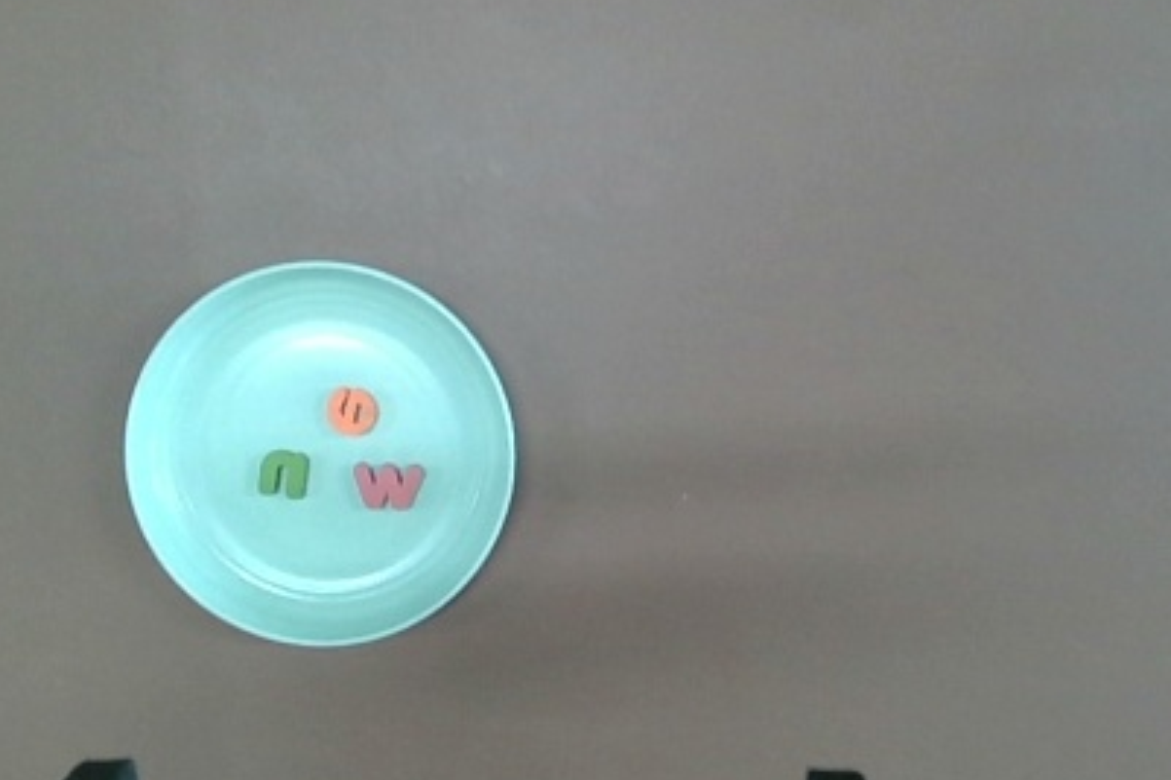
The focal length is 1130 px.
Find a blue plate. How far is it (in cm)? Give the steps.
Position in the image: (319, 419)
Opposite edges: (127, 454), (515, 454)
Size in the image = 515 − 127 = 388 px
Physical size ≈ 19.8 cm
Distance from the camera = focal length × physical size ÷ size in the image = 1130 × 19.8 ÷ 388 = 57.7 cm
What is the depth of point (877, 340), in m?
0.60
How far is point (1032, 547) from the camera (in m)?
0.61
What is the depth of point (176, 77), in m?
0.58
